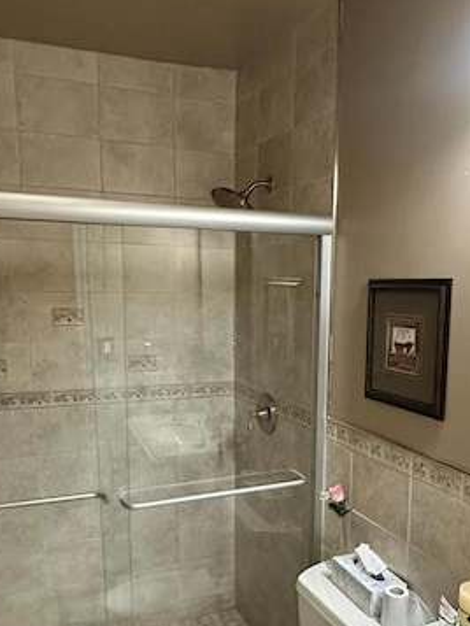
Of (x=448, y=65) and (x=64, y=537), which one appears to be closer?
(x=448, y=65)

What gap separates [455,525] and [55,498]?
1658 mm

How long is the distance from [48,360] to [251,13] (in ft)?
4.68

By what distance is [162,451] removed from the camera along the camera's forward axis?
8.30 ft

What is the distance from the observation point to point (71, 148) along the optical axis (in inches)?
97.7

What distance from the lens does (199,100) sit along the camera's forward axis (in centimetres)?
263

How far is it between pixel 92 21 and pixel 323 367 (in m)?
1.36

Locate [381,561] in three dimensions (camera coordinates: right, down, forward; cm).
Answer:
(41, 69, 159)

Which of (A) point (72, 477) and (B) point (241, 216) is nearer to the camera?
(B) point (241, 216)

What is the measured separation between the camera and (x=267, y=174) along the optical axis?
2423mm

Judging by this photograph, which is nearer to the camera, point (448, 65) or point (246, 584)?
point (448, 65)

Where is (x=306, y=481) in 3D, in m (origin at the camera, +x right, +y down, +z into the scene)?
(0.26, 0.62, 2.13)

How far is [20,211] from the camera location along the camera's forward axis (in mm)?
1690

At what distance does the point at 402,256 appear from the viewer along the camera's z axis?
1646 mm

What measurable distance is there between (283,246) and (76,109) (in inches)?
37.8

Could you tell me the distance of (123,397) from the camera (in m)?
2.54

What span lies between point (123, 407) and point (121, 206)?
1021 mm

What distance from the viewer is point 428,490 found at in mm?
1495

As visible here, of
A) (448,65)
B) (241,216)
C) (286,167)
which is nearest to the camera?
(448,65)

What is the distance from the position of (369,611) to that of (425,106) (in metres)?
1.28

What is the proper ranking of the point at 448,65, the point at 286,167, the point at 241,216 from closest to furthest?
the point at 448,65 → the point at 241,216 → the point at 286,167

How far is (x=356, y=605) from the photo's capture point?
149 cm

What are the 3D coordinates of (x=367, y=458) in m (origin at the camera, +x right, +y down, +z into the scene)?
(0.40, 0.45, 1.77)
